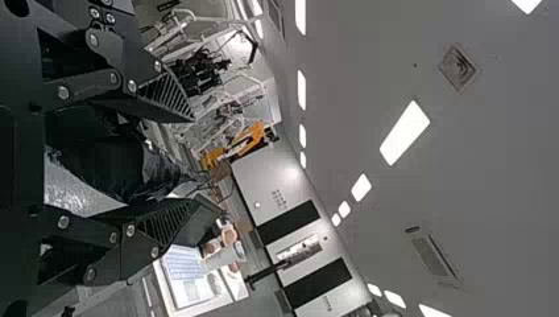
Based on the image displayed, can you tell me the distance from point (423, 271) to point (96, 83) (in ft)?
16.657

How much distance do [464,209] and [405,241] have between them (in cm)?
192.7

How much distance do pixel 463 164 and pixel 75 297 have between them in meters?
2.915

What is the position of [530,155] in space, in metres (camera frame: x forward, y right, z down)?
(1.840, 1.599, -0.013)

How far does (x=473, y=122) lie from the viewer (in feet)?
7.030

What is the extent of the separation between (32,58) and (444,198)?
11.225 ft

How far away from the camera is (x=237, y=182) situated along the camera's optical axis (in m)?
8.221

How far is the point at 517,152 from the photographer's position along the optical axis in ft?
6.297

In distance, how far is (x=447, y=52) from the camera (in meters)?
2.066

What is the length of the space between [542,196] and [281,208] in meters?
6.750

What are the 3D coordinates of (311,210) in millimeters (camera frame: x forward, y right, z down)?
(8421, 816, 1570)

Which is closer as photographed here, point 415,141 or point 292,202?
point 415,141

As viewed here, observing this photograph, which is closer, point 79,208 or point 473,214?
point 79,208

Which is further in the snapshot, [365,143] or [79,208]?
[365,143]

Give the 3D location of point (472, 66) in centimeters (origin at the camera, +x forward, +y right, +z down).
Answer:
(192.3, 127.8, -61.3)

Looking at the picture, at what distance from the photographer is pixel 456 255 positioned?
3259mm

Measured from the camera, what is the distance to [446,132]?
2.493 m

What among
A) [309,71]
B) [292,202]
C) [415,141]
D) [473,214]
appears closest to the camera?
[473,214]

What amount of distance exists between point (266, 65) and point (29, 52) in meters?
7.679

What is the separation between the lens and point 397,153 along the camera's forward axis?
10.898 feet

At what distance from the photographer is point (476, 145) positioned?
223.5cm

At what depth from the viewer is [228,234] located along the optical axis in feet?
6.378

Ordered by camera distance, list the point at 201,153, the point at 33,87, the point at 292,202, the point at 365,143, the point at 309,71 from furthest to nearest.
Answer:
the point at 292,202 > the point at 201,153 > the point at 309,71 > the point at 365,143 > the point at 33,87
